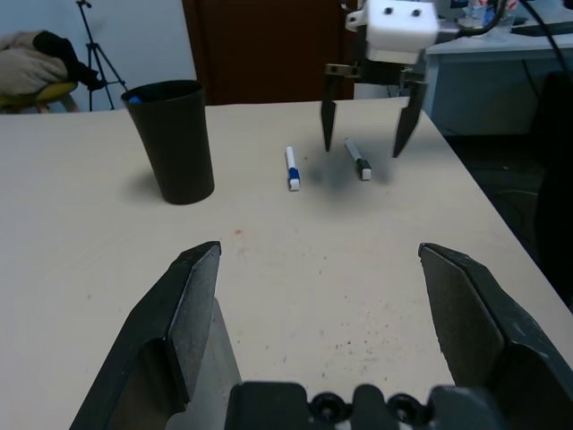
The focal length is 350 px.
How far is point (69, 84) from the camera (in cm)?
143.1
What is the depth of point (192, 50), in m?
1.942
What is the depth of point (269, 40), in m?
1.815
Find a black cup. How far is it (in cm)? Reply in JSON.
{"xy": [166, 109], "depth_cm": 31.5}
